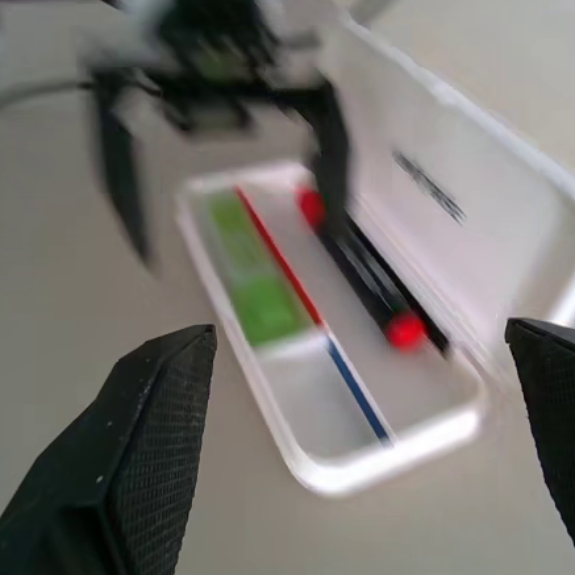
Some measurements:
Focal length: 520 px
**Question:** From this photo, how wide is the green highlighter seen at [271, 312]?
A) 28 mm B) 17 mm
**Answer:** A

